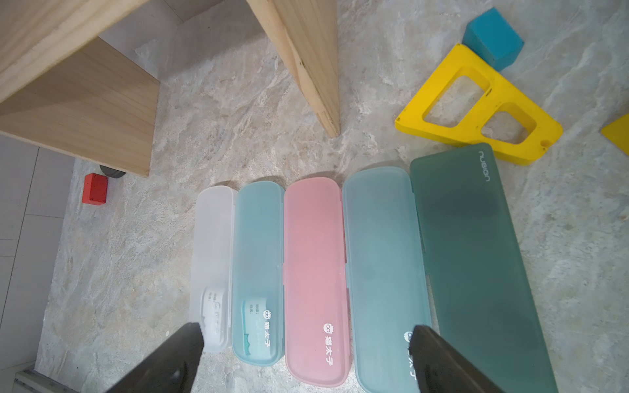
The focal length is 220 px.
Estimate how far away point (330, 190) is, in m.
0.266
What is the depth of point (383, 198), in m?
0.240
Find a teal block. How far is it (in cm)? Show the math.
Pixel: (493, 37)
Opposite edges: (473, 19), (511, 64)
Size in the image = √((511 − 473)² + (64 − 19)²) = 59 px
Physical size ≈ 5.5 cm
Depth = focal length × physical size ÷ size in the image = 220 × 5.5 ÷ 59 = 20.5 cm
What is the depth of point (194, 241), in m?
0.361
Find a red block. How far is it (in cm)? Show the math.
Pixel: (95, 189)
Opposite edges: (92, 204), (97, 174)
Size in the image = √((97 − 92)² + (204 − 174)²) = 30 px
Physical size ≈ 6.3 cm
Depth = focal length × physical size ÷ size in the image = 220 × 6.3 ÷ 30 = 46.2 cm
